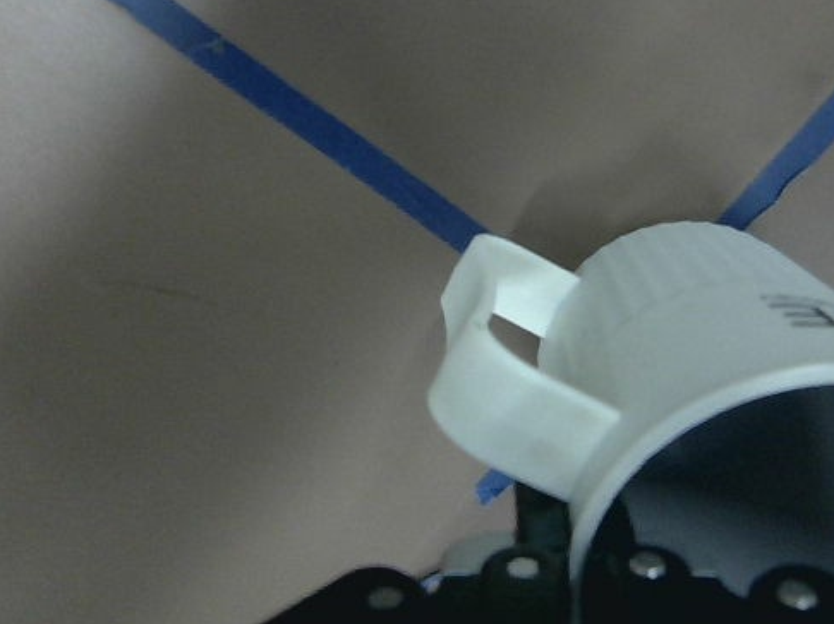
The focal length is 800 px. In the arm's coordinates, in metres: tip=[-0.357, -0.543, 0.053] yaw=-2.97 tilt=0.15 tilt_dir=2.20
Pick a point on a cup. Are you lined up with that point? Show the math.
Cup: at (707, 386)
Spot straight below the gripper: (529, 373)
Offset right in the image: about 0.018 m
Offset up in the image: about 0.041 m
Image right, in the arm's axes = (cos(yaw), sin(yaw)) = (cos(-2.97), sin(-2.97)) = (-0.985, -0.171)
Image up, in the arm's axes = (-sin(yaw), cos(yaw)) = (0.171, -0.985)
Move = offset right * image right + offset up * image up = 0.018 * (-0.985, -0.171) + 0.041 * (0.171, -0.985) = (-0.011, -0.043) m
Goal = tip + move = (-0.357, -0.543) + (-0.011, -0.043) = (-0.368, -0.586) m
Length of the move = sqrt((-0.011)^2 + (-0.043)^2) = 0.044 m
Lined up (within 0.02 m)? 0.044 >= 0.02, so no
